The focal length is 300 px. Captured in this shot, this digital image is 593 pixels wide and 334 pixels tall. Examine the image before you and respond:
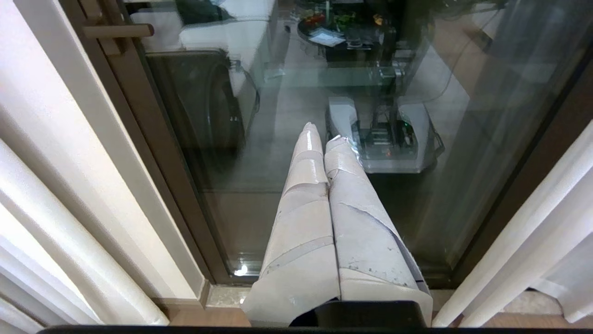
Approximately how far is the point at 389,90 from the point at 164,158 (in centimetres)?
55.4

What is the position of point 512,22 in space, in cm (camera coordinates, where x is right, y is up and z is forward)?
(37.1, 26.1, 51.3)

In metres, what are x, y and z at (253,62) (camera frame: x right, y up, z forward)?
(-0.089, 0.223, 0.600)

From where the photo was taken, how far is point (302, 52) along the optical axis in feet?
1.91

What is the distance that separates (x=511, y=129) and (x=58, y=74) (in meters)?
0.90

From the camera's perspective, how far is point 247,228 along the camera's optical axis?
973 mm

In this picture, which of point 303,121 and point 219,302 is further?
point 219,302

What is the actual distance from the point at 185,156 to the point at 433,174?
63.8cm

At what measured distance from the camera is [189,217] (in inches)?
35.66

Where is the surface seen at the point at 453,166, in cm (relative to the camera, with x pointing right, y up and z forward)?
(38.9, 1.9, 75.0)

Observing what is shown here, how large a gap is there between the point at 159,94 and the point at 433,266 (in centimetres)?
102.9

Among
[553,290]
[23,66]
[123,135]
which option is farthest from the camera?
[553,290]

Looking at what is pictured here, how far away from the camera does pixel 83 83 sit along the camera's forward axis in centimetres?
56.1

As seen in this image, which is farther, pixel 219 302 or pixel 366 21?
pixel 219 302

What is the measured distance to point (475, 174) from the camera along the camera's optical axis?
0.76m

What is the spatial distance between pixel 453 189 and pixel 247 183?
55.7cm

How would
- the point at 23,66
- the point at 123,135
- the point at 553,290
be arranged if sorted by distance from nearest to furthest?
the point at 23,66, the point at 123,135, the point at 553,290

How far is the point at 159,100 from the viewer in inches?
25.25

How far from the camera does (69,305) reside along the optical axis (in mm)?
837

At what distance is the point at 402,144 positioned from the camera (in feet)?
2.36

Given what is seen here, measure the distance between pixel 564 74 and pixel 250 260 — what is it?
1006mm

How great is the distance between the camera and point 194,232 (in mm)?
954
